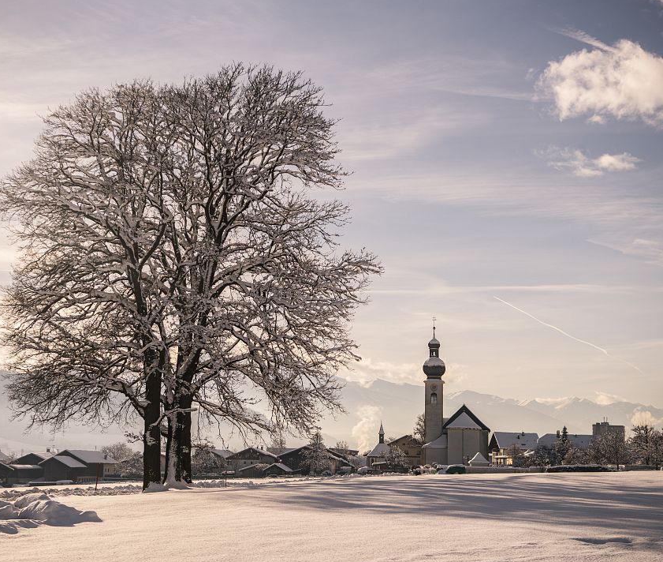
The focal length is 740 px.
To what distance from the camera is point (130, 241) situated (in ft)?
72.1

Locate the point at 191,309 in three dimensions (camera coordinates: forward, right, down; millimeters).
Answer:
(21212, -4046, 829)

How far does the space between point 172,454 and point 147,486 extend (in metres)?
1.92

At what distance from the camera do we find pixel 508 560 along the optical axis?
7.42 metres

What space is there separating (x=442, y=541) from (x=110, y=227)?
16.2 meters

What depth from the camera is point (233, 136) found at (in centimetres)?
2295

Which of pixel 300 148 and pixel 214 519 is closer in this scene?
pixel 214 519

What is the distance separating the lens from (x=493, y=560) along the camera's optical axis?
7.42 meters

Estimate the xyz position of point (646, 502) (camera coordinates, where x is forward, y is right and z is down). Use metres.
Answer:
(13.83, 5.90, 4.15)

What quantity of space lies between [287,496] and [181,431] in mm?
9110

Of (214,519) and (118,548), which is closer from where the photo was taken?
(118,548)

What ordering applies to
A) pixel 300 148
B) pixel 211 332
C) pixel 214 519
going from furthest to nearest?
pixel 300 148
pixel 211 332
pixel 214 519

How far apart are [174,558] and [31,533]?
3.16 metres

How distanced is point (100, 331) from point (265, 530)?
1411cm

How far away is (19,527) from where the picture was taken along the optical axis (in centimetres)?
1045

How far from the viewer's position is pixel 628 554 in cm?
777

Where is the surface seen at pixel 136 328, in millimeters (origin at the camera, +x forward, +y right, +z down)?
(21163, -5601, 1371)

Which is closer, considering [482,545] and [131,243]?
[482,545]

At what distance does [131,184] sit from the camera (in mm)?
21631

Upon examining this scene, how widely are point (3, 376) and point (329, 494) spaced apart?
1296 centimetres

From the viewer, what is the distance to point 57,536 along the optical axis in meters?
9.92

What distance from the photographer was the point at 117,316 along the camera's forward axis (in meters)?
22.4

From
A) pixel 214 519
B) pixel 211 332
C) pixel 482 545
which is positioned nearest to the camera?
pixel 482 545
